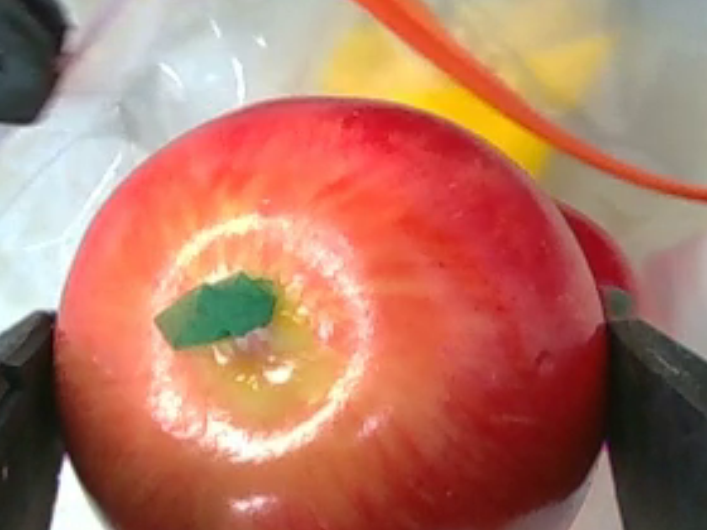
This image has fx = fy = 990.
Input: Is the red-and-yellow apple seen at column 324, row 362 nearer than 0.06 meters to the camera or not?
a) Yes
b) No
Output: b)
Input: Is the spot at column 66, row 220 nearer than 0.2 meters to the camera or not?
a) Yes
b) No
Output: b)
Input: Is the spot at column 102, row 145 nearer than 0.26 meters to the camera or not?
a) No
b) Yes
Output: a)
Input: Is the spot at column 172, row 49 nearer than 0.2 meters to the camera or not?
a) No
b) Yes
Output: a)
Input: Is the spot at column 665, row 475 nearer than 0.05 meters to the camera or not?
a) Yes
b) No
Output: b)
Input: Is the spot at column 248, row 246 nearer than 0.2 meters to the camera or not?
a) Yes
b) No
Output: a)
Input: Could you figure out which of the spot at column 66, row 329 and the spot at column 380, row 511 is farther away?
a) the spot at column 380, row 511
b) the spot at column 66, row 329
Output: b)
